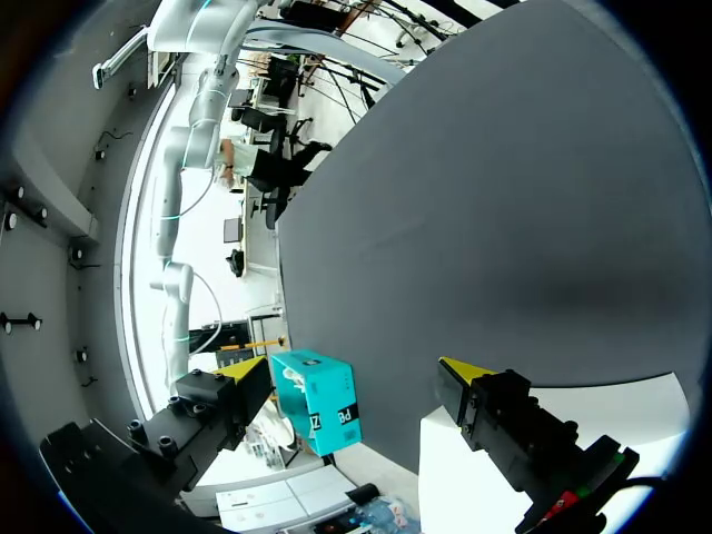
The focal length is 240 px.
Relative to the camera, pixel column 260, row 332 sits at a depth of 321.5 centimeters.
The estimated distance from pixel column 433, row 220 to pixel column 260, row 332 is 333.5 centimeters.
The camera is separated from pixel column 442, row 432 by 22.9 centimeters.
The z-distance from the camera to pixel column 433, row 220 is 40.9 centimeters.
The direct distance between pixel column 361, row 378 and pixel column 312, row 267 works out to 44.0 centimeters.
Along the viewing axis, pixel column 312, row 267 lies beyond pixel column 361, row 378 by 24.0 centimeters.
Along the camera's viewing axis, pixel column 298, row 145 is 305.4 centimeters out.
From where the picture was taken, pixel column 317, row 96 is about 257.0 centimeters away.
